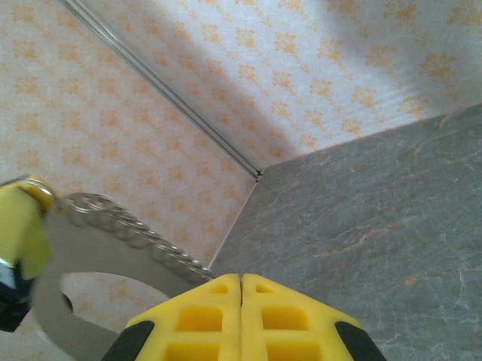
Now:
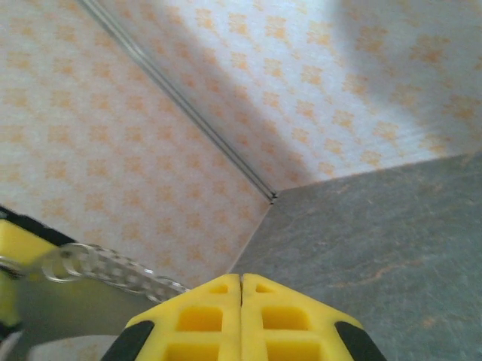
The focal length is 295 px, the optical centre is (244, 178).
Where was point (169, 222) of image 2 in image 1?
[154, 207]
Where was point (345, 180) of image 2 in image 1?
[327, 151]
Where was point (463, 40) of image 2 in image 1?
out of view
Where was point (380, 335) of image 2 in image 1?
[364, 298]
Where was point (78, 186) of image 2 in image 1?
[54, 176]
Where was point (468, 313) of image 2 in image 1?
[447, 268]
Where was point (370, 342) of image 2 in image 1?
on the gripper
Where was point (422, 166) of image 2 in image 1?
[402, 130]
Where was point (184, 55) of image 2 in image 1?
[154, 31]
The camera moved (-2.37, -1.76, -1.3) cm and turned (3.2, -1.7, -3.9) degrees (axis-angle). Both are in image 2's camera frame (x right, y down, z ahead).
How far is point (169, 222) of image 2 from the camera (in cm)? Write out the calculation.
Match in image 1: (154, 207)
Lens distortion: small
Corrected for the turn = (154, 207) rotated by (-3.2, 1.7, 3.9) degrees = (161, 218)
Shift in x = 161 - 169 = -8 px, too small to triangulate
Depth ≈ 87.2 cm
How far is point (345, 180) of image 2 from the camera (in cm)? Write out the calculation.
Match in image 1: (327, 151)
Lens distortion: small
Corrected for the turn = (327, 151) rotated by (-3.2, 1.7, 3.9) degrees = (337, 173)
Shift in x = 337 - 345 = -8 px, too small to triangulate
Depth ≈ 77.8 cm
